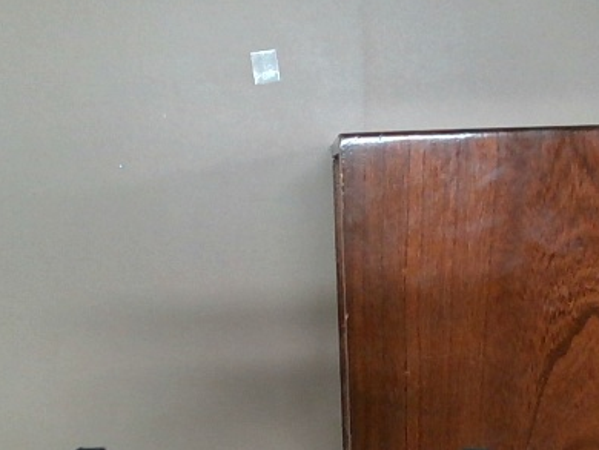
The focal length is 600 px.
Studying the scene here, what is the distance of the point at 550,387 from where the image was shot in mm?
372

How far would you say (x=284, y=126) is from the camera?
56.4 cm

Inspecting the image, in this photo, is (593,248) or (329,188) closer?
(593,248)

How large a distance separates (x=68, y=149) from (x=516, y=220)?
41.4cm

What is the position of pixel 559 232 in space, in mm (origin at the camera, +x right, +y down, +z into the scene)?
(161, 5, 362)

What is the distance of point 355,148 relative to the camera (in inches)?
14.11

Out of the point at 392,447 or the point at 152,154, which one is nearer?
the point at 392,447

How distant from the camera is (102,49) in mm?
560

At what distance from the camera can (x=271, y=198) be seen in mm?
571

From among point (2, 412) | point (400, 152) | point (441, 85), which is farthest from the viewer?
point (2, 412)

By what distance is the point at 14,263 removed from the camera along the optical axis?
1.906 feet

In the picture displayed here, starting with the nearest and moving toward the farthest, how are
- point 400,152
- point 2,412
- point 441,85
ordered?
point 400,152 → point 441,85 → point 2,412

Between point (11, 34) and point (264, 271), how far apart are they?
1.053 feet

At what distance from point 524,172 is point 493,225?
1.44 inches

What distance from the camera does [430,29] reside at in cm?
55.3

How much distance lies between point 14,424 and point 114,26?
15.78 inches

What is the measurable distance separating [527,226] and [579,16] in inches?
11.76

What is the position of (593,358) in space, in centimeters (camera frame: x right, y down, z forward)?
(18.8, 8.5, 36.9)

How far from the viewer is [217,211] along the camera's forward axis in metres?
0.573

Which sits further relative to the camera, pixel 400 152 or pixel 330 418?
pixel 330 418

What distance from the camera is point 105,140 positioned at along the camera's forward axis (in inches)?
22.37

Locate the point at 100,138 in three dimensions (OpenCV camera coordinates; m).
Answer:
(-0.187, -0.081, 0.568)

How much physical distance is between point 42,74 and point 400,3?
1.112 feet
